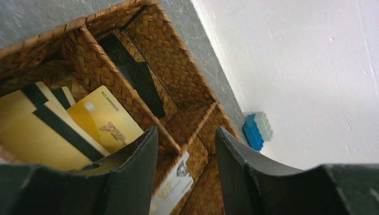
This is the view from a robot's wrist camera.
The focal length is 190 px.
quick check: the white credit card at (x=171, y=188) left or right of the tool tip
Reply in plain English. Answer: For the white credit card at (x=171, y=188), it's left.
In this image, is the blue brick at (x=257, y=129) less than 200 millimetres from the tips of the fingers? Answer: No.
